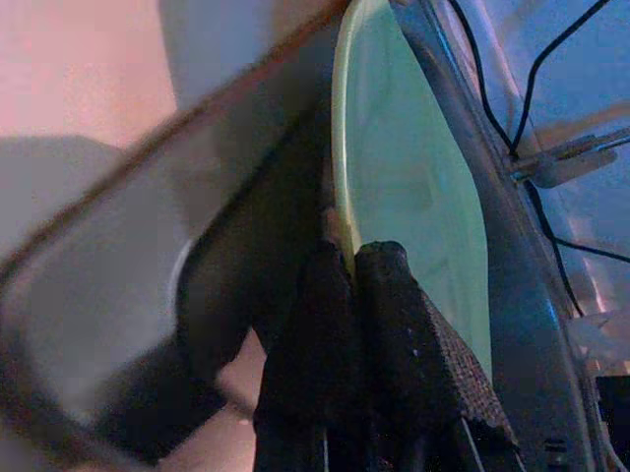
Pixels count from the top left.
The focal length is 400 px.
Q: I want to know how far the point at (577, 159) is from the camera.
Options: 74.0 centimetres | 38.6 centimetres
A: 38.6 centimetres
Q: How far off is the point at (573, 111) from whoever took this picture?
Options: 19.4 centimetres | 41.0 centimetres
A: 41.0 centimetres
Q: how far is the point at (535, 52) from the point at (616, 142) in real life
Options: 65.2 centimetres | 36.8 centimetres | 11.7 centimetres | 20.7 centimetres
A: 11.7 centimetres
